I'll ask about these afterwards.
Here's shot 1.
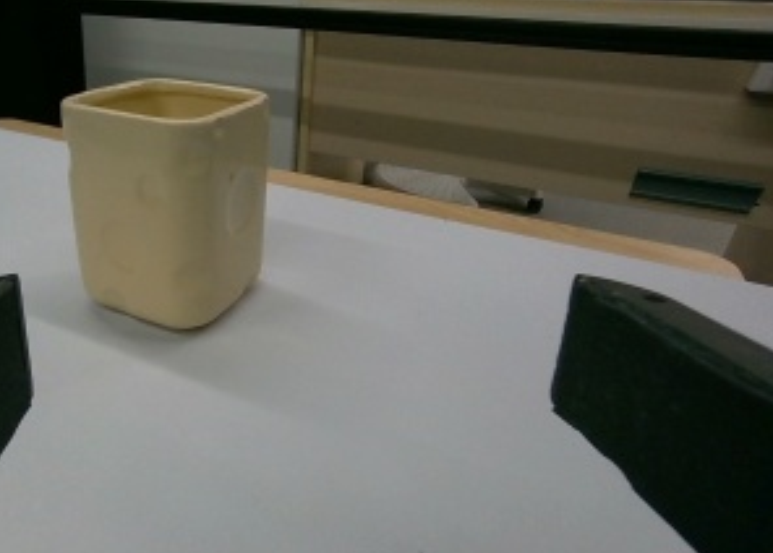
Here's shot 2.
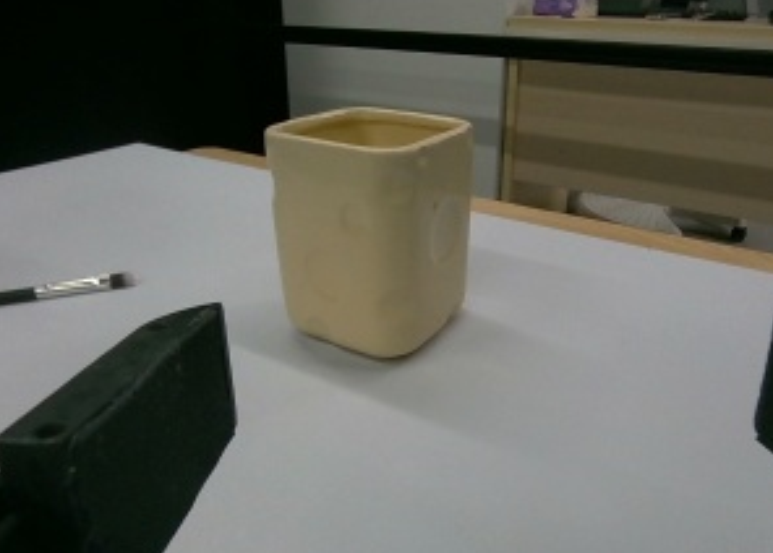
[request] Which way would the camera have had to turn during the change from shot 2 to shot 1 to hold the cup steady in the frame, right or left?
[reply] Left
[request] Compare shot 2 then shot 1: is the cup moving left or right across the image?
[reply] Left
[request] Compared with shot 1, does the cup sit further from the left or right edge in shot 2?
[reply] Left
